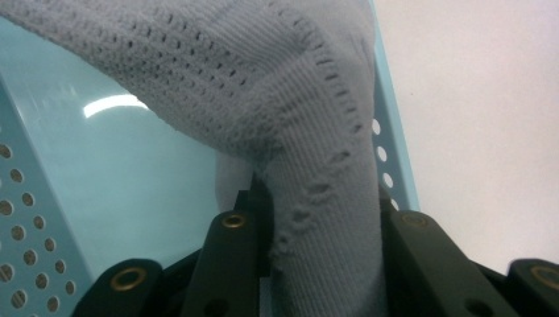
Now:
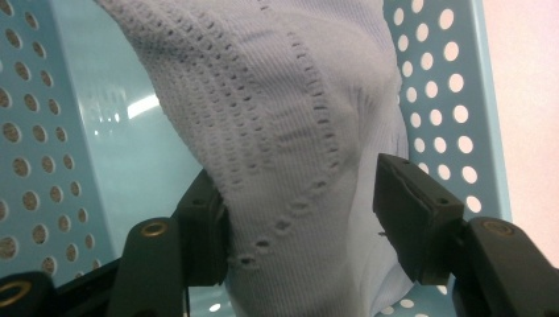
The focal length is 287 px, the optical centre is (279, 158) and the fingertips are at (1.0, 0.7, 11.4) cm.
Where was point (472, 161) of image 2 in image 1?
[387, 168]
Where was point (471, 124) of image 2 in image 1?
[382, 135]
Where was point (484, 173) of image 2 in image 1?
[396, 178]
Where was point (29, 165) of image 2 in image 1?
out of view
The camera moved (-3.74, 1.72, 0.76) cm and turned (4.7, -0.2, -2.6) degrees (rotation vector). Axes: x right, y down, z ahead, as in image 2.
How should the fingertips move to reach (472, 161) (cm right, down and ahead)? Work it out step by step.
Match in image 1: (387, 168)
Lens distortion: small
Without the rotation = (387, 168) rotated by (-4.7, 0.2, 2.6) degrees = (388, 197)
Disparity in x = 388 − 472 = -84 px
Pixels from centre = 388 − 279 = 109 px
Depth = (focal length × move right − pixels from centre × move ahead) / disparity = (287 × (-3.74) − 109 × 0.76) / (-84) = (-1073.38 − 82.84) / (-84) = -1156.22 / (-84) = 13.8 cm
Right of the camera = (x − centre x) × depth / focal length = (472 − 279) × 13.8 / 287 = 9.3 cm
Down from the camera = (y − centre y) × depth / focal length = (161 − 158) × 13.8 / 287 = 0.1 cm
Offset = (right, down, depth) − fingertips = (9.3, 0.1, 13.8) − (1.0, 0.7, 11.4) = (8.3, -0.6, 2.4) cm
Between the fingers? no
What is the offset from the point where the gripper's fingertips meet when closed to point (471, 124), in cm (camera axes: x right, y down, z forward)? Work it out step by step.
Match in image 1: (382, 135)
Lens distortion: small
Without the rotation = (382, 135) rotated by (-4.7, 0.2, 2.6) degrees = (383, 163)
Disparity in x = 383 − 471 = -88 px
Pixels from centre = 383 − 279 = 104 px
Depth = (focal length × move right − pixels from centre × move ahead) / disparity = (287 × (-3.74) − 104 × 0.76) / (-88) = (-1073.38 − 79.04) / (-88) = -1152.42 / (-88) = 13.1 cm
Right of the camera = (x − centre x) × depth / focal length = (471 − 279) × 13.1 / 287 = 8.8 cm
Down from the camera = (y − centre y) × depth / focal length = (124 − 158) × 13.1 / 287 = -1.6 cm
Offset = (right, down, depth) − fingertips = (8.8, -1.6, 13.1) − (1.0, 0.7, 11.4) = (7.8, -2.3, 1.7) cm
Between the fingers? no
